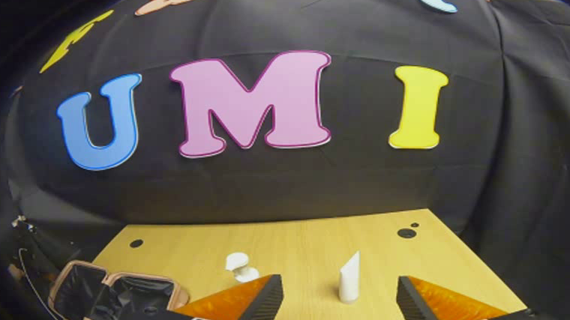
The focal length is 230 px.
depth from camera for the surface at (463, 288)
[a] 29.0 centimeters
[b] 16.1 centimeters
a

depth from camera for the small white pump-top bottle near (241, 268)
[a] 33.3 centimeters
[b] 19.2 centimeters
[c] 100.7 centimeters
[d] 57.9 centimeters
a

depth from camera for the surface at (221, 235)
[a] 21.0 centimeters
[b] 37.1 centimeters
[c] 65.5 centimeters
c

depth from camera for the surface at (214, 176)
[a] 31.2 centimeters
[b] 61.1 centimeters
b

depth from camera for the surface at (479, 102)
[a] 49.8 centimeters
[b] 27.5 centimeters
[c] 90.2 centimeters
a

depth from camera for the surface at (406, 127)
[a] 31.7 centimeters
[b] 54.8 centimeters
b

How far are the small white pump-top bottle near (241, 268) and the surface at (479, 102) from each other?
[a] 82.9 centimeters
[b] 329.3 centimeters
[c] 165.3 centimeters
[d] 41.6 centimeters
a

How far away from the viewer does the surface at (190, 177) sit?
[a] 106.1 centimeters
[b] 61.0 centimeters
b

